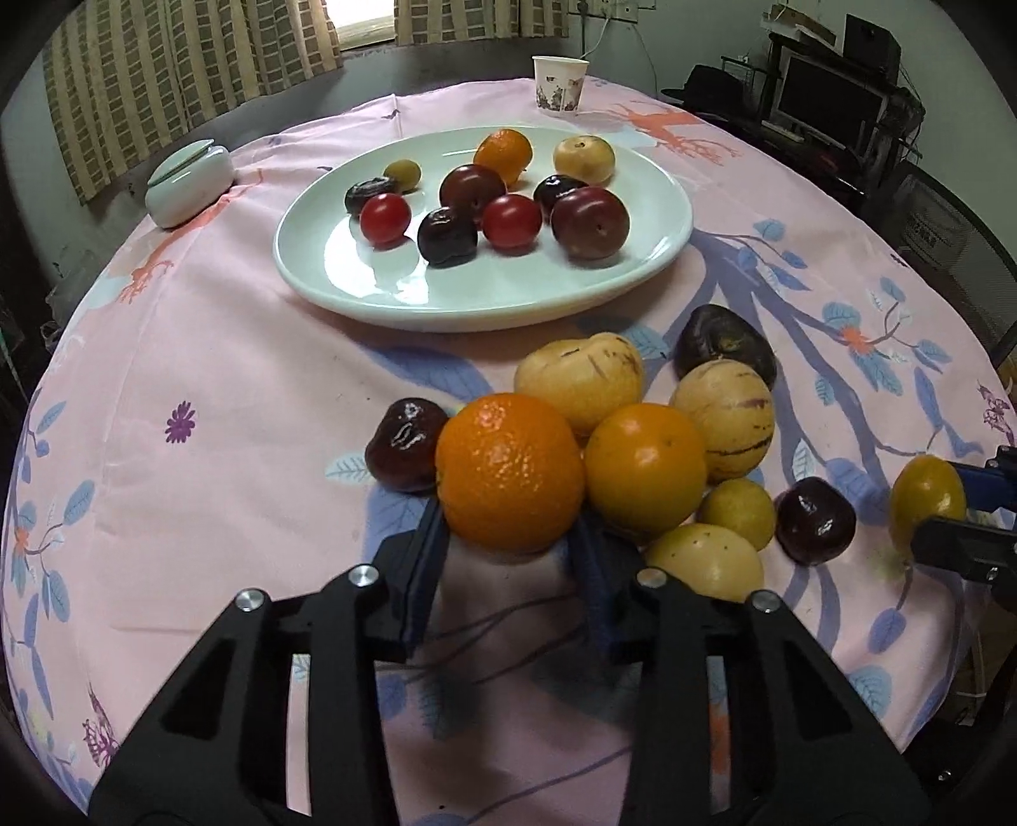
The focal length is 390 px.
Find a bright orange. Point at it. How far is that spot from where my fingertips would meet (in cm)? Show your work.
Where the fingertips would meet: at (507, 505), depth ≈ 13.1 cm
Bright orange: at (506, 457), depth ≈ 9.3 cm
Forward = object depth − fingertip depth = 9.3 − 13.1 = -3.8 cm
Right of the fingertips ≈ 0.0 cm
Down from the fingertips ≈ -2.2 cm
Total distance = √(forward² + right² + down²) = √((-3.8)² + 0.0² + (-2.2)²) = 4.4 cm
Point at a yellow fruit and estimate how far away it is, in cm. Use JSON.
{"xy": [725, 397], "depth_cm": 10.5}
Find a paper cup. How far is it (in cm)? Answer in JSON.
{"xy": [559, 79], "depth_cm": 35.2}
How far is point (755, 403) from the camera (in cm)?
10.5
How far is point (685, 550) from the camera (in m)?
0.092
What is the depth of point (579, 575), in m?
0.094
